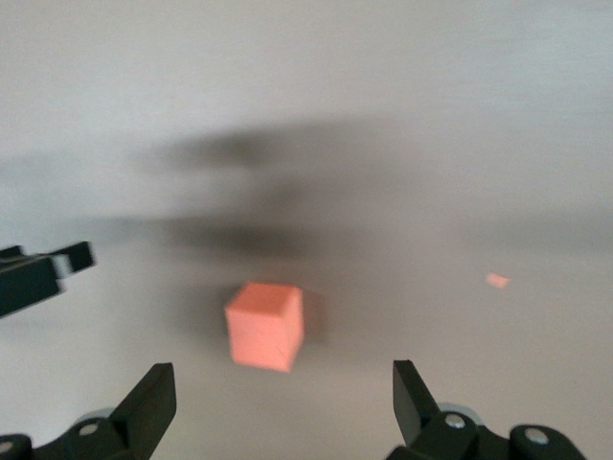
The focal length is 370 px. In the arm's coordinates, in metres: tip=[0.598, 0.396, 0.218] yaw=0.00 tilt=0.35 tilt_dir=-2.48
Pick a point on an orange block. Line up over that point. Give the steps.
Orange block: at (264, 311)
Going straight down, the gripper lands at: (357, 224)
Gap right in the picture ≈ -0.075 m
Gap up in the picture ≈ -0.074 m
Picture right, in the arm's axes = (cos(yaw), sin(yaw)) = (cos(0.00), sin(0.00)) = (1.000, 0.000)
Picture up, in the arm's axes = (-sin(yaw), cos(yaw)) = (0.000, 1.000)
Move = gap right × picture right + gap up × picture up = -0.075 × (1.000, 0.000) + (-0.074) × (0.000, 1.000) = (-0.075, -0.074) m
Target = tip + move = (0.598, 0.396) + (-0.075, -0.074) = (0.523, 0.322) m
Distance to move = √((-0.075)² + (-0.074)²) = 0.105 m
Lined up before moving (within 0.02 m)? 0.105 ≥ 0.02, so no
